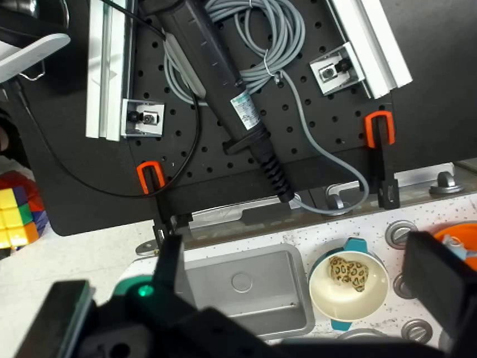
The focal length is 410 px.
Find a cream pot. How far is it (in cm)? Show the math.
Location: (338, 301)
Edge pixels: (314, 305), (381, 262)
Size in the image = √((381 - 314)² + (305 - 262)²) = 80 px
Real size ≈ 12.5 cm
Depth = focal length × real size / size in the image = 410 × 12.5 / 80 = 64.1 cm
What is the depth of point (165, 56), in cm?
48.3
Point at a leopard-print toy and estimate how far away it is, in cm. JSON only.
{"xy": [349, 272], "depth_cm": 65.1}
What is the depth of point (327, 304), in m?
0.662
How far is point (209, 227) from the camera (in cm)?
85.6
